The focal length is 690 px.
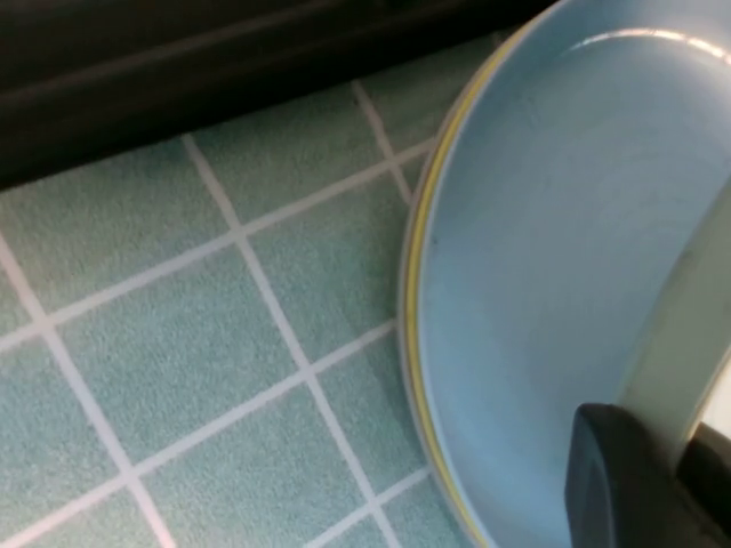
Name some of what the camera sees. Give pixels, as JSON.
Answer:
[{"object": "sky-blue plate", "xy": [548, 228]}]

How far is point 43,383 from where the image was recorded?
0.180 meters

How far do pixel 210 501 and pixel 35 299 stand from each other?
0.072 meters

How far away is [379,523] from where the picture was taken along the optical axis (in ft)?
0.702

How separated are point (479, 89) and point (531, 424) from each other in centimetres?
10.6

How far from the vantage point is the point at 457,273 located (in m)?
0.215

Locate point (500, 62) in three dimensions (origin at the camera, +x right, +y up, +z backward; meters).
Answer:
(0.039, 0.064, -0.204)

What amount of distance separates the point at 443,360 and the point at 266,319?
55 mm

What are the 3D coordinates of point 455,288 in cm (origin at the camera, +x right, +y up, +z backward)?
(2.7, -0.2, -21.5)

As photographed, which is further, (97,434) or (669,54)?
(669,54)

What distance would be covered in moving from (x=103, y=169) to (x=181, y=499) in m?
0.093

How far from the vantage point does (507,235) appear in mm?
224

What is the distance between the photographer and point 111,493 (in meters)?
0.184

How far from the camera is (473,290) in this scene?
21.8 centimetres

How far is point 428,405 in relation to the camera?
0.194 m

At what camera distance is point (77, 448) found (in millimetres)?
181
